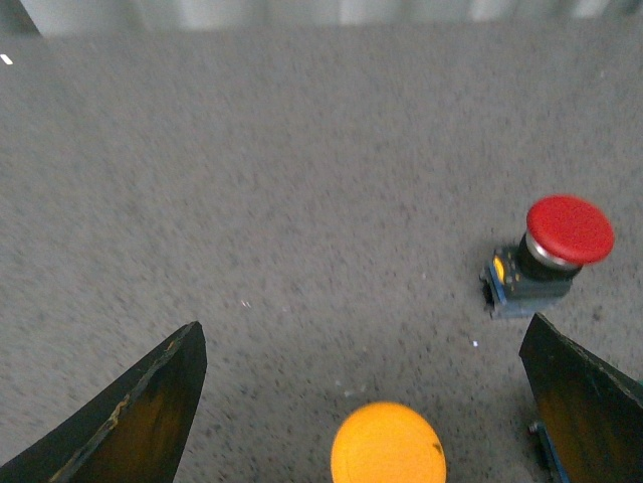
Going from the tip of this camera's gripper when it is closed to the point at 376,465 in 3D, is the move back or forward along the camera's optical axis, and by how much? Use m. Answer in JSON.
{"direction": "forward", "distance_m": 0.029}

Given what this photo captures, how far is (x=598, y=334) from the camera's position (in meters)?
0.23

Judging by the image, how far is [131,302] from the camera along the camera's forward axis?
250mm

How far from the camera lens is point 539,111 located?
353 mm

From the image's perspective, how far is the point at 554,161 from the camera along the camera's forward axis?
0.32 m

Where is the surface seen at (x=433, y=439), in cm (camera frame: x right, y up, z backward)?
(3.8, -6.5, -13.6)

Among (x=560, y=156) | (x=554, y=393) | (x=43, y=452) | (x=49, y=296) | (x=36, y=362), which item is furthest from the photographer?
(x=560, y=156)

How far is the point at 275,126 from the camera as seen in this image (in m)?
0.34

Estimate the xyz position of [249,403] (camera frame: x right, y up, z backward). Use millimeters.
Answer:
(-39, -84, -215)

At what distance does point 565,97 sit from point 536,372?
1.185 feet

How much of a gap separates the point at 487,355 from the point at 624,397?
16.3cm

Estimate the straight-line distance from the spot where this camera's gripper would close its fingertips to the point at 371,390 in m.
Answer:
0.13

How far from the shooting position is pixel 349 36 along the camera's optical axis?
42.6 cm

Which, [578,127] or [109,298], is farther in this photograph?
[578,127]

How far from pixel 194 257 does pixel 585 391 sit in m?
0.23

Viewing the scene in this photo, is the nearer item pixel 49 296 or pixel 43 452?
pixel 43 452

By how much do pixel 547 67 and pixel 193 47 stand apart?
35.9cm

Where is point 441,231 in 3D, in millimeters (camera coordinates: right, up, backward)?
(83, 11, -278)

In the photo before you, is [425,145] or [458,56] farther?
[458,56]

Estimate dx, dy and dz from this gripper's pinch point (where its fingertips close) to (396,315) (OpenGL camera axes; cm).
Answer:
(3.7, -2.0, -14.2)

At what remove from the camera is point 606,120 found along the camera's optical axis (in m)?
0.35

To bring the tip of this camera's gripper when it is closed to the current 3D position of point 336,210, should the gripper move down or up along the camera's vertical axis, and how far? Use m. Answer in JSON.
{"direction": "up", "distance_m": 0.048}

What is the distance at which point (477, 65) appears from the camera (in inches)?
15.51

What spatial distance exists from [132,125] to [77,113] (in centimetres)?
5.7

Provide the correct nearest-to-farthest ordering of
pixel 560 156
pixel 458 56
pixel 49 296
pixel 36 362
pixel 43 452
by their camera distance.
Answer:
pixel 43 452 < pixel 36 362 < pixel 49 296 < pixel 560 156 < pixel 458 56

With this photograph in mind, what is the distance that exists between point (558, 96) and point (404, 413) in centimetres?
35.4

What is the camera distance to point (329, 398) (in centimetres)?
21.7
